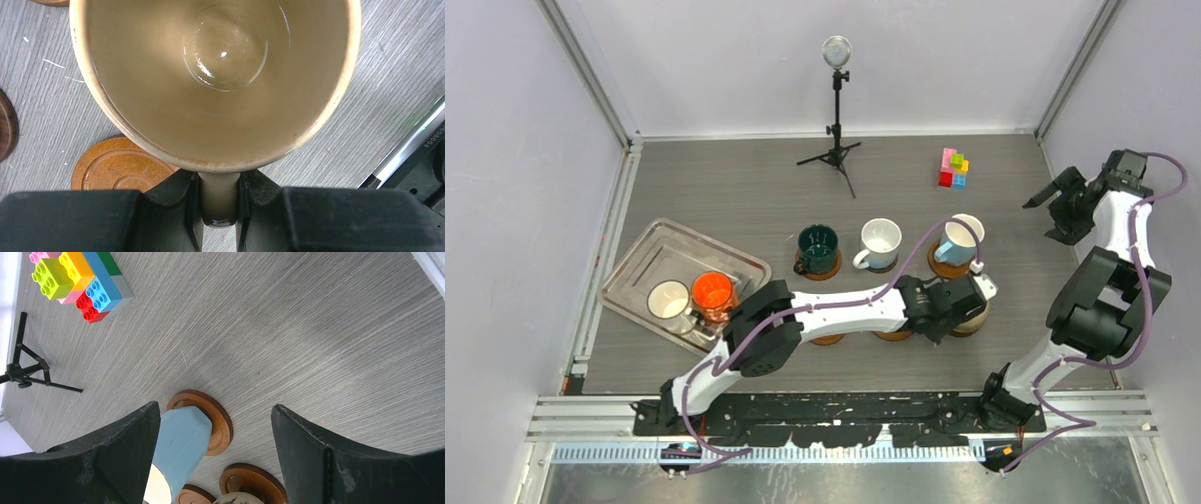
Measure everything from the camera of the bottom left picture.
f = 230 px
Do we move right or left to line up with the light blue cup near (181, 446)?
Left
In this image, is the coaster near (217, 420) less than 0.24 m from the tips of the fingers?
Yes
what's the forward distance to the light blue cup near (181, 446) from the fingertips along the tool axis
About 0.024 m
